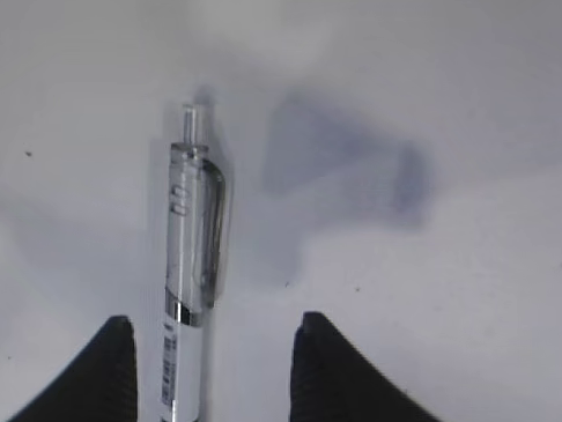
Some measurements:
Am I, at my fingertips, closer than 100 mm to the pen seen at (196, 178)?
Yes
